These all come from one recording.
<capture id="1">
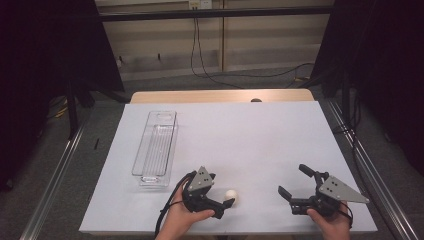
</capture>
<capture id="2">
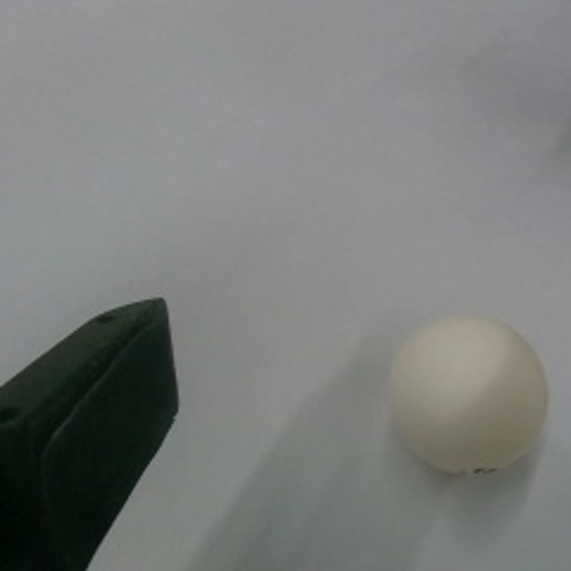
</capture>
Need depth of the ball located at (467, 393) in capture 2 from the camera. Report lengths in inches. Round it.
5 inches.
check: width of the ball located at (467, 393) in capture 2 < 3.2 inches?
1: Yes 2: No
1
